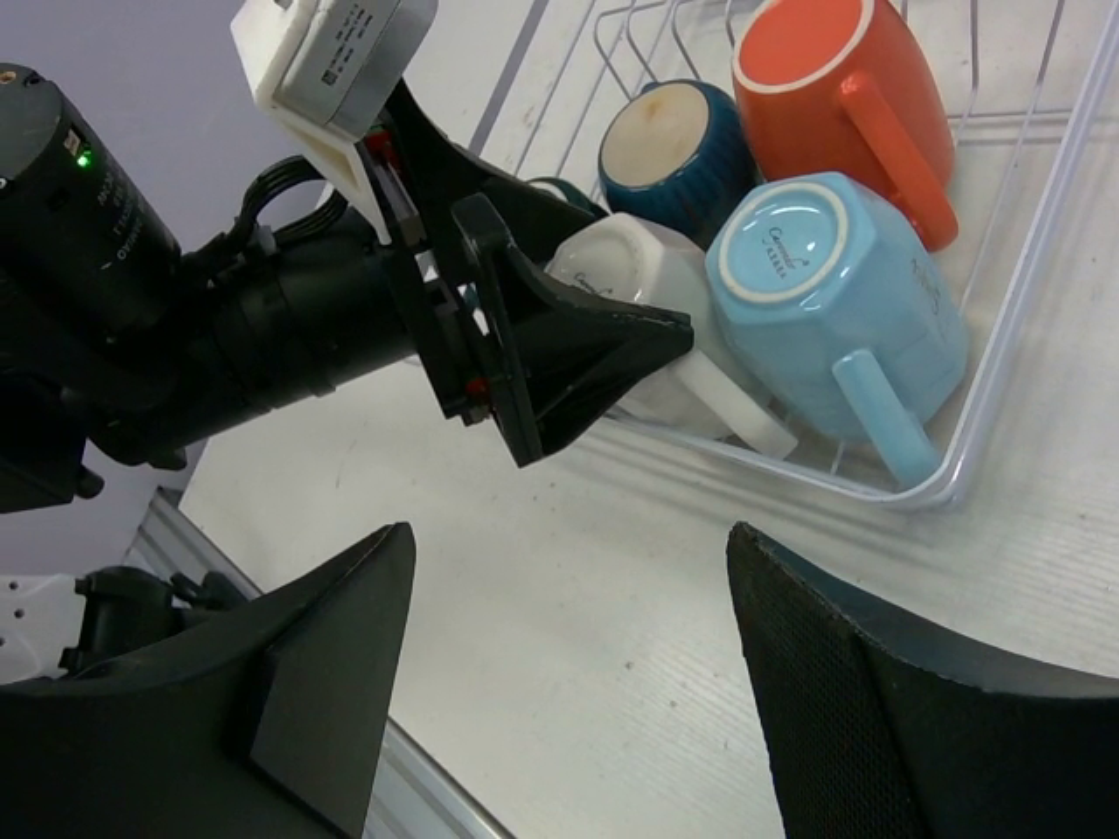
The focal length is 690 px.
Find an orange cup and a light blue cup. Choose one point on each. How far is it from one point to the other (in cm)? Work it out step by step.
Orange cup: pixel (836, 95), depth: about 25.9 cm
Light blue cup: pixel (836, 310), depth: about 22.3 cm
Offset in the image plane: about 8.9 cm
Depth offset = 25.9 - 22.3 = 3.6 cm
Straight-line distance = sqrt(offset in the image plane^2 + depth offset^2) = sqrt(8.9^2 + 3.6^2) = 9.6 cm
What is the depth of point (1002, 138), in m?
0.334
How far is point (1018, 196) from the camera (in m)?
0.322
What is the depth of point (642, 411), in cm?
31.6
